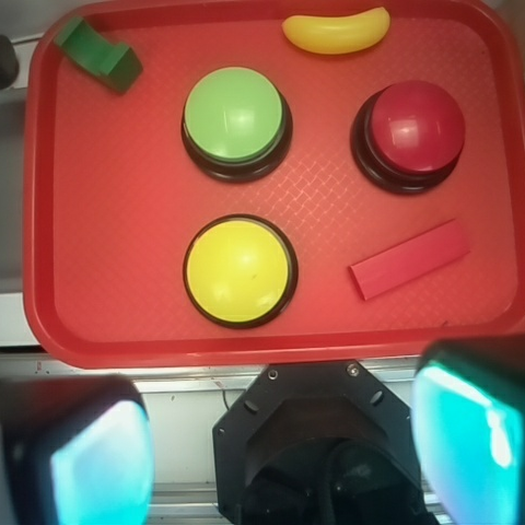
> real length of the red block at pixel column 409, row 259?
A: 17.0cm B: 9.5cm C: 3.0cm D: 5.3cm
B
> Teleop here, how wide is the yellow button at pixel column 241, row 271 so I can set the jaws?
A: 4.3cm B: 7.1cm
B
> What distance separates the pale green button at pixel column 234, row 118 from the camera?
A: 164.2cm B: 25.1cm C: 87.8cm D: 47.0cm
B
> how long the green arched block at pixel column 98, row 53 in real life
A: 6.8cm B: 10.3cm
A
> Quick one: depth of the red button at pixel column 411, row 129?
A: 42.7cm B: 14.5cm C: 8.5cm D: 24.9cm
D
